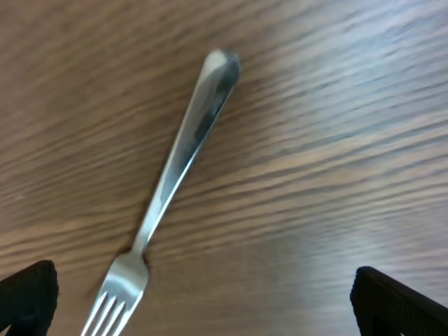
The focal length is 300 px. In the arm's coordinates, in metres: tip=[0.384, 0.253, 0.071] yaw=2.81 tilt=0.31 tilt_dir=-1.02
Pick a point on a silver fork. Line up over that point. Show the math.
Silver fork: at (127, 276)
Where the gripper would land: (236, 198)
Gap right in the image ≈ -0.067 m
Gap up in the image ≈ -0.058 m
Image right, in the arm's axes = (cos(yaw), sin(yaw)) = (cos(2.81), sin(2.81)) = (-0.946, 0.326)
Image up, in the arm's axes = (-sin(yaw), cos(yaw)) = (-0.326, -0.946)
Move = gap right × image right + gap up × image up = -0.067 × (-0.946, 0.326) + (-0.058) × (-0.326, -0.946) = (0.082, 0.033) m
New position = tip + move = (0.384, 0.253) + (0.082, 0.033) = (0.466, 0.286) m
Length of the move = √(0.082² + 0.033²) = 0.088 m
Already lined up (within 0.02 m)? 0.088 ≥ 0.02, so no
